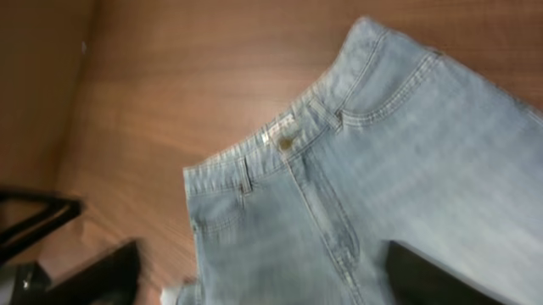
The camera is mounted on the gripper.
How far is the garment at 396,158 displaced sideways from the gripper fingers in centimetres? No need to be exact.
Estimate: 13 centimetres to the right.
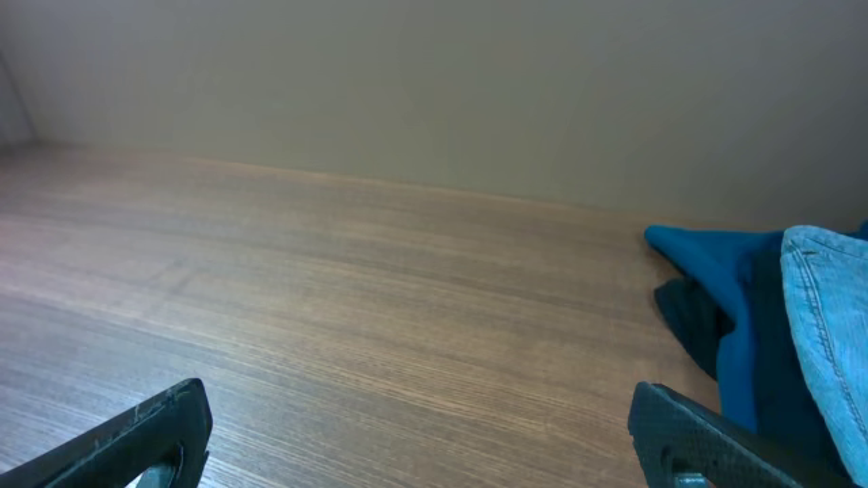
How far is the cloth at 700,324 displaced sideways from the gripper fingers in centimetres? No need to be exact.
Estimate: 23 centimetres to the right.
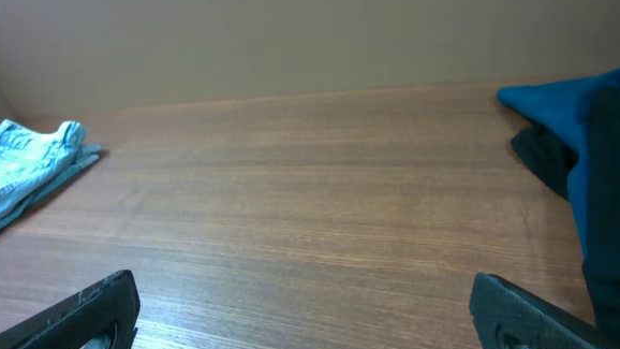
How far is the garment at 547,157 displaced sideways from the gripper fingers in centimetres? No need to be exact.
Estimate: 24 centimetres to the right.
